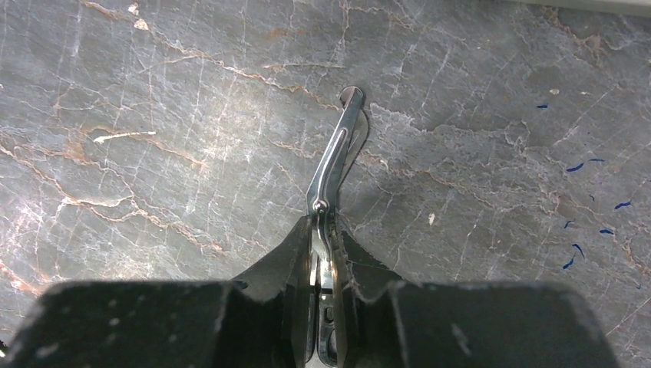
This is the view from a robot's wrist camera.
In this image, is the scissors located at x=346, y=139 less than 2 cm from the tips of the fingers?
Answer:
no
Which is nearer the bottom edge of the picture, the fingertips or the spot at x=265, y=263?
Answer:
the spot at x=265, y=263
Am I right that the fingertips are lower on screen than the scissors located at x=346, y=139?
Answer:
yes
